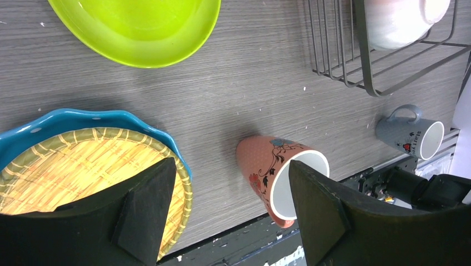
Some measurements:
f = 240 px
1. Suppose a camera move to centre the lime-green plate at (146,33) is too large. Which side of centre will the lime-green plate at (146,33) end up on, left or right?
right
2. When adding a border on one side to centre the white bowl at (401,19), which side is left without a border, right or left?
left
